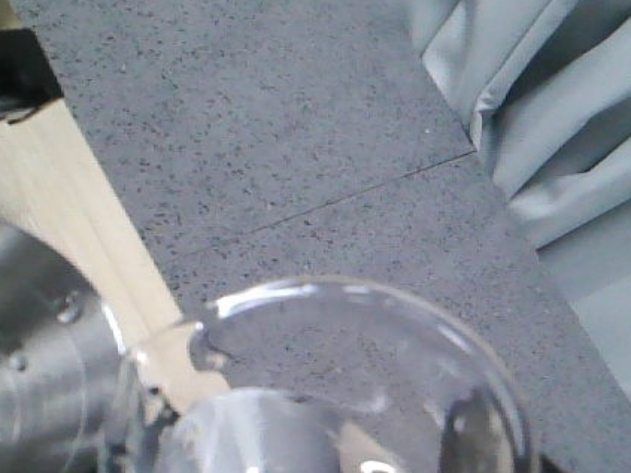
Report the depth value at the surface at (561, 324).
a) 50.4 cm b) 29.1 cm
a
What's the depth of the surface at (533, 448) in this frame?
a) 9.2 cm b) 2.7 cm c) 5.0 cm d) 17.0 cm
a
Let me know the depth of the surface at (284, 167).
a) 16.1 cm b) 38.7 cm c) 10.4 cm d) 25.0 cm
b
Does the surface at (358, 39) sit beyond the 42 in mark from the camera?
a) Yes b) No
b
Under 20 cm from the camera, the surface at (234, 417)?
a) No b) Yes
b
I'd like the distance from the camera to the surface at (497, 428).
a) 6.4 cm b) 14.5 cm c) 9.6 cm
c
